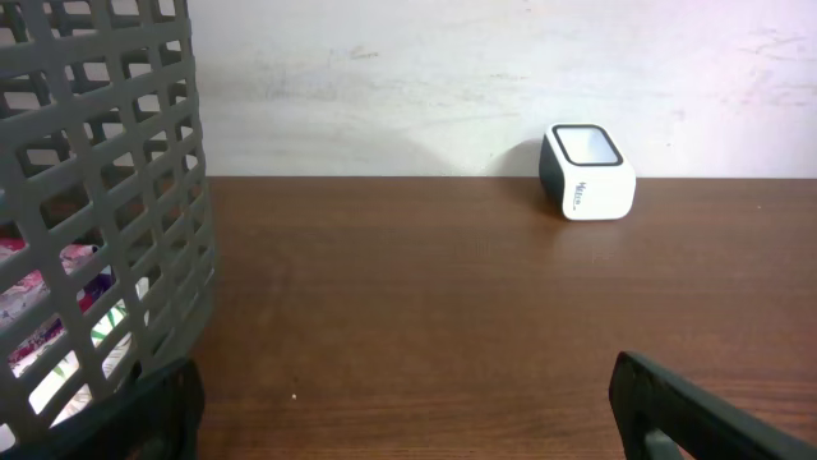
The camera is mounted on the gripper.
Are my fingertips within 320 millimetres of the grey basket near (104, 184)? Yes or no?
Yes
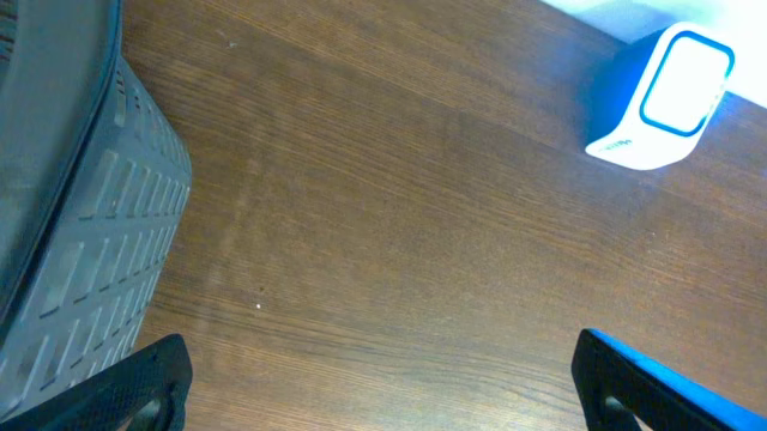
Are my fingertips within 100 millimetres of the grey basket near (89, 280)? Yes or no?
No
